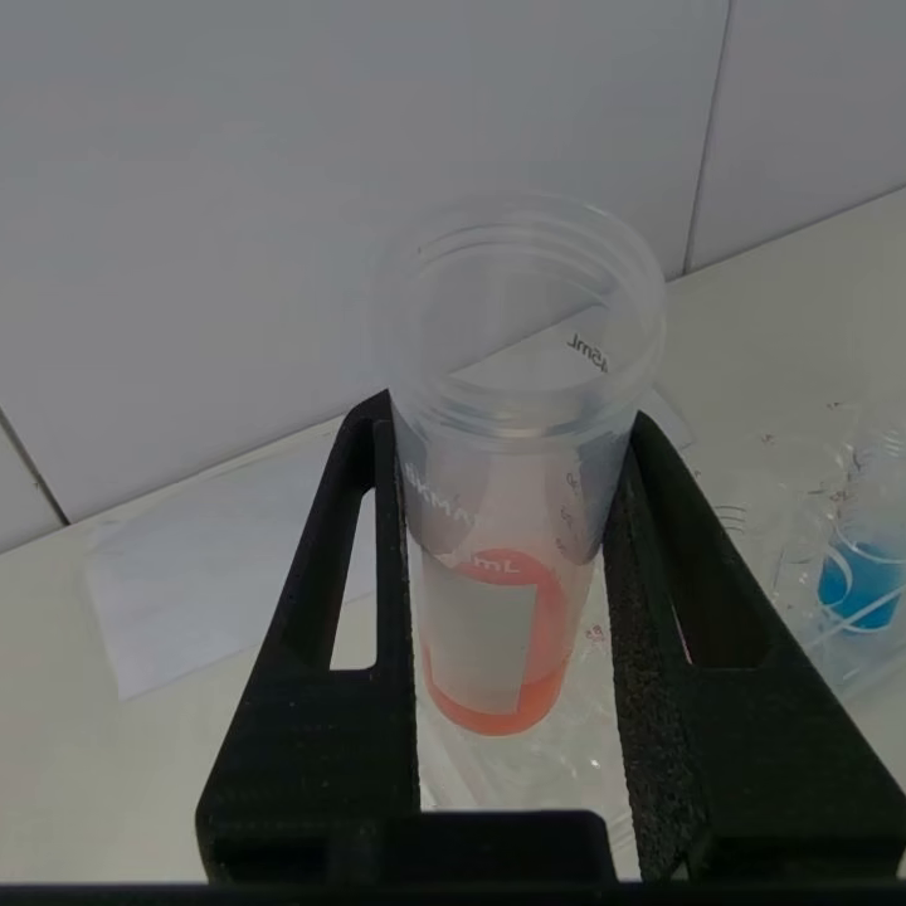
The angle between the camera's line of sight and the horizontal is 46°.
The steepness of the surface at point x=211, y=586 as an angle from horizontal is 2°.
